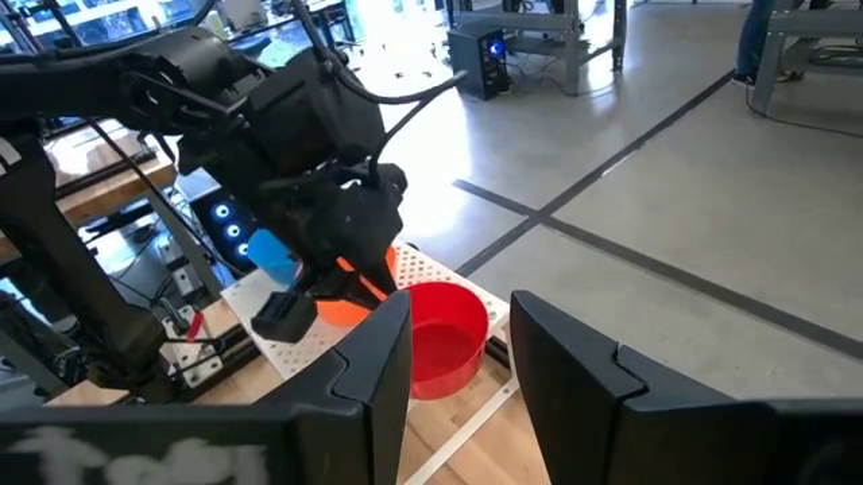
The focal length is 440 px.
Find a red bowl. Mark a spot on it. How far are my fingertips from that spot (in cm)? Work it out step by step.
Where the fingertips would meet: pixel (471, 313), depth ≈ 10.9 cm
Red bowl: pixel (448, 310), depth ≈ 44.4 cm
Ahead = object depth - fingertip depth = 44.4 - 10.9 = 33.5 cm
Right of the fingertips ≈ 0.9 cm
Down from the fingertips ≈ 5.4 cm
Distance = √(ahead² + right² + down²) = √(33.5² + 0.9² + 5.4²) = 33.9 cm
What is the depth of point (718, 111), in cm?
263.4
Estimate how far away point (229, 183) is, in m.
0.31
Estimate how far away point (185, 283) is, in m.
1.92
